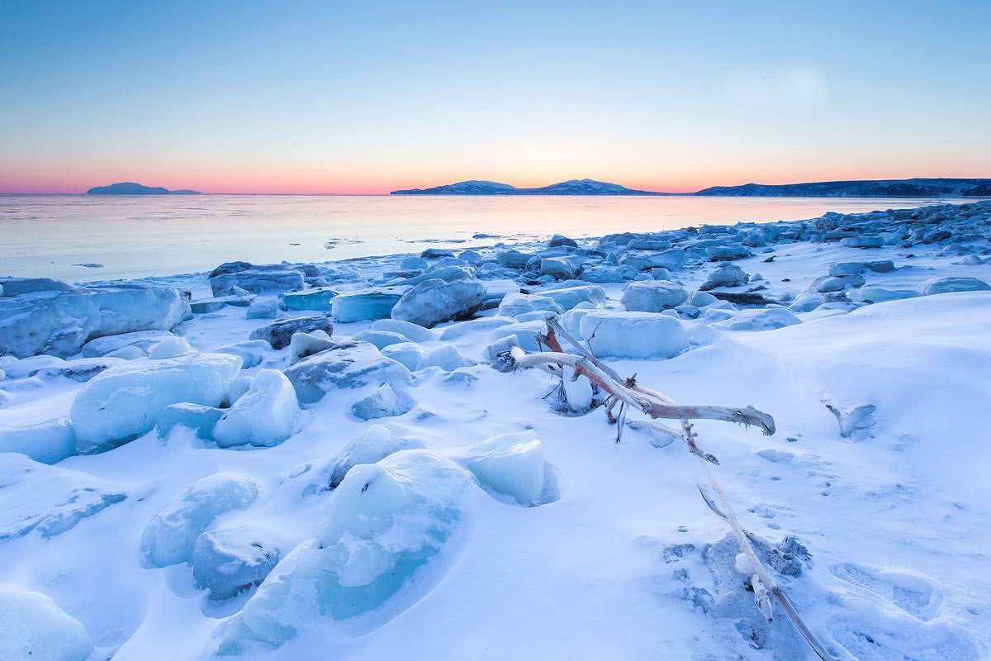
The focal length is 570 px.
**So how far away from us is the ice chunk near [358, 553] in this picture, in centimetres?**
204.2 cm

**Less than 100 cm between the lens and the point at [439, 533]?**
no

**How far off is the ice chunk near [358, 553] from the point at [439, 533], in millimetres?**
299 mm

